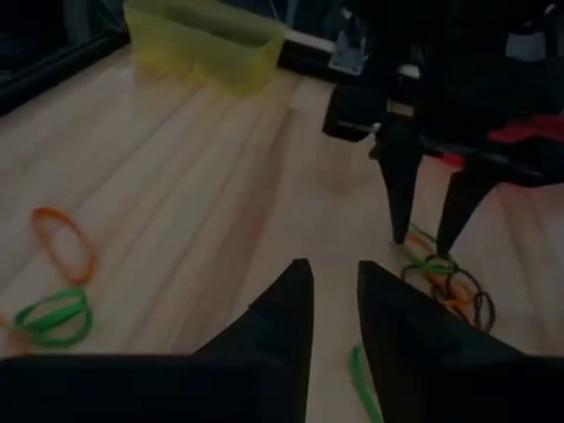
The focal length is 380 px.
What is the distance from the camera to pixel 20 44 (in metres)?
1.965

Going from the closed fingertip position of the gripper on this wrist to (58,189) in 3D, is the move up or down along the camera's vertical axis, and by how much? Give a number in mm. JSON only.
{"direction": "up", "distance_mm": 38}

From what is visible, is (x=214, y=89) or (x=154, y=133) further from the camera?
(x=214, y=89)

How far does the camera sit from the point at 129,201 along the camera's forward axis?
326mm

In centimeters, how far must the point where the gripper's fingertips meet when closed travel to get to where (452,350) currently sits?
5.2

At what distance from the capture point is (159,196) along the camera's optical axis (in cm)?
33.7

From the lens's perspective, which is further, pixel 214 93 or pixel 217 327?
pixel 214 93

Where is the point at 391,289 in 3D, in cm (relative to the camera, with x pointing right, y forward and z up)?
(2.5, 8.4, -1.8)

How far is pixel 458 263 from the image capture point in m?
0.342

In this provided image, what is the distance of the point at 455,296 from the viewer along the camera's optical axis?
31.2cm

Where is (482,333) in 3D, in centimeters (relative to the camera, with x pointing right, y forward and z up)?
(3.5, 6.5, -2.1)

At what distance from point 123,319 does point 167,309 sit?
0.088ft

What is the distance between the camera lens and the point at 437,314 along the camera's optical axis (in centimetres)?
7.2

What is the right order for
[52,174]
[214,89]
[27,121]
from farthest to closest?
[214,89] > [27,121] > [52,174]

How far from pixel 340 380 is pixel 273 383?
22.2 cm

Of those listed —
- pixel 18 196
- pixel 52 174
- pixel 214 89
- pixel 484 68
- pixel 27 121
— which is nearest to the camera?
pixel 484 68

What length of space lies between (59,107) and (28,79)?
38 millimetres

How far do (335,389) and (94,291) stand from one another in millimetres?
171

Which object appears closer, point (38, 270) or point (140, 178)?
point (38, 270)

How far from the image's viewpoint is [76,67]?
18.11 inches

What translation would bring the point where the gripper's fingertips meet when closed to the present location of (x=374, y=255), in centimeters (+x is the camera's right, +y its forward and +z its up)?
(6.5, 22.2, -1.9)

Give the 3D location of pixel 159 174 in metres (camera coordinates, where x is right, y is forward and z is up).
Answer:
(-0.112, 0.357, 0.034)

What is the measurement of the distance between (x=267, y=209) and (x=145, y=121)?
6.90 inches

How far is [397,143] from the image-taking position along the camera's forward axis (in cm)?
26.0

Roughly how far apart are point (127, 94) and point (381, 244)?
1.086 ft

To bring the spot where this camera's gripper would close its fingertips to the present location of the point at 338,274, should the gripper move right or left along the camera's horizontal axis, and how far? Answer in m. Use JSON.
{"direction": "right", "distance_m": 0.030}

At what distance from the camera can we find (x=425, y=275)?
1.059 ft
